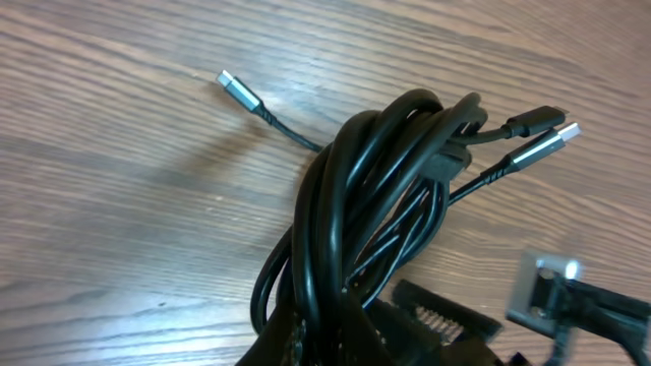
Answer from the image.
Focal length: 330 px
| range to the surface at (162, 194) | 9.1 inches |
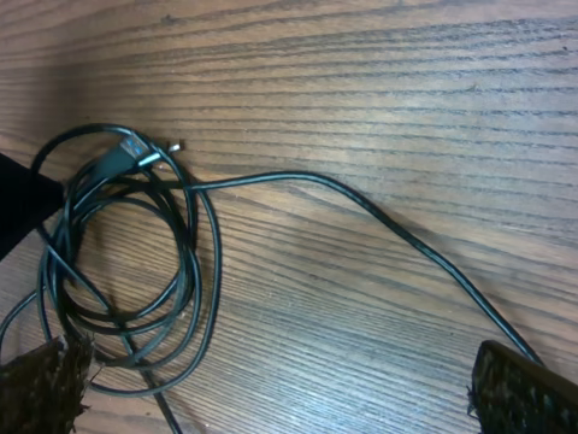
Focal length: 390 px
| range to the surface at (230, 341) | 9.5 inches |
